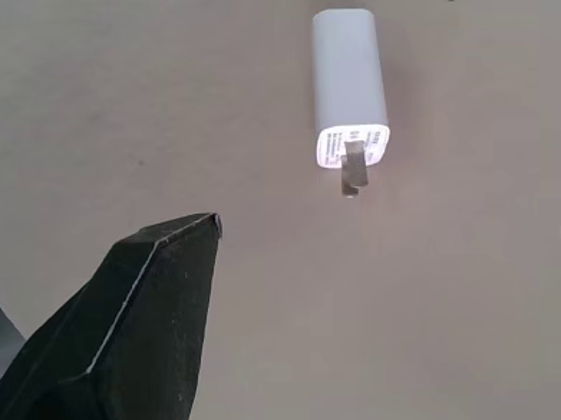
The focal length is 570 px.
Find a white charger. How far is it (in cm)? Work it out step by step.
Pixel: (350, 111)
Edge pixels: (314, 103), (383, 101)
Size in the image = sqrt((383 - 314)^2 + (103 - 101)^2) = 69 px
Physical size: about 2.4 cm
Depth = focal length * physical size / size in the image = 570 * 2.4 / 69 = 19.8 cm
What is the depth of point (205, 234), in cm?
9.8
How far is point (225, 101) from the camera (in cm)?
22.8
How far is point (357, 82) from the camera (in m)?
0.199
